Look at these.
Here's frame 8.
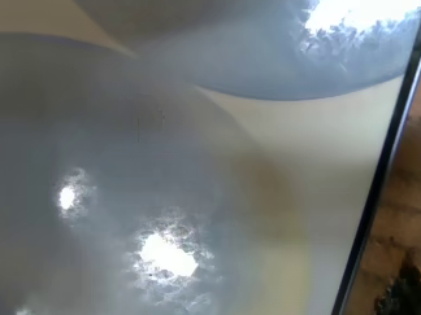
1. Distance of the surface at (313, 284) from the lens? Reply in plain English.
Looks like 88 mm.
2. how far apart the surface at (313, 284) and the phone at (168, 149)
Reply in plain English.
The distance is about 42 mm.
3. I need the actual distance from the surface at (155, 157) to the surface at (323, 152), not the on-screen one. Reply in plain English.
It's about 29 mm.
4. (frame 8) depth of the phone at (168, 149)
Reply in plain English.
The depth is 73 mm.
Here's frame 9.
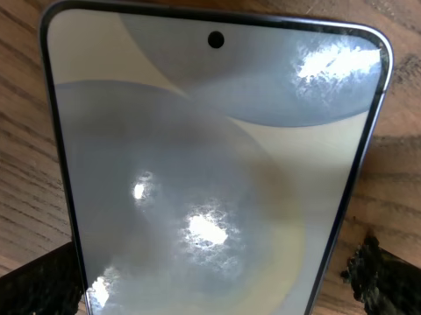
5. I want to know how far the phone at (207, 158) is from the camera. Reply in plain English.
Estimated at 75 mm.
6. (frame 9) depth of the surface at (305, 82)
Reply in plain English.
Roughly 65 mm.
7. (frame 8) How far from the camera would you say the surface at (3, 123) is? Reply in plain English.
I'd estimate 71 mm.
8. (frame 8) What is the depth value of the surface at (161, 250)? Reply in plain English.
About 83 mm from the camera.
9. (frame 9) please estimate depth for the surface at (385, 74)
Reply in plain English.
65 mm.
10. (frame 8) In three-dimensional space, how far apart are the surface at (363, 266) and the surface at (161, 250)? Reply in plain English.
44 mm or so.
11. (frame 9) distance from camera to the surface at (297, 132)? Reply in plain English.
Somewhere near 70 mm.
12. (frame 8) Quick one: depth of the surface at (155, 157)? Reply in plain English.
Close to 74 mm.
